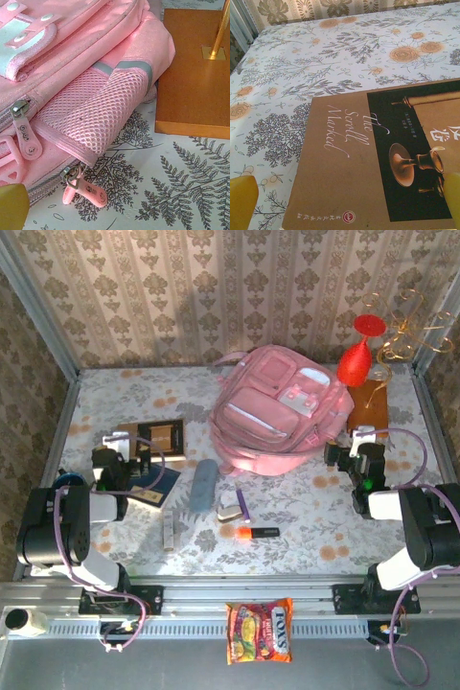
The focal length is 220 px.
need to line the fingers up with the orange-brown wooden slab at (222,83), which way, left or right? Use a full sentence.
To reach the orange-brown wooden slab at (222,83), the hand has to go right.
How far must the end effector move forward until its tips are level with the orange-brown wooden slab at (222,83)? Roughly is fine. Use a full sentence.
The forward distance from the fingertips along the approach axis to the orange-brown wooden slab at (222,83) is 0.14 m.
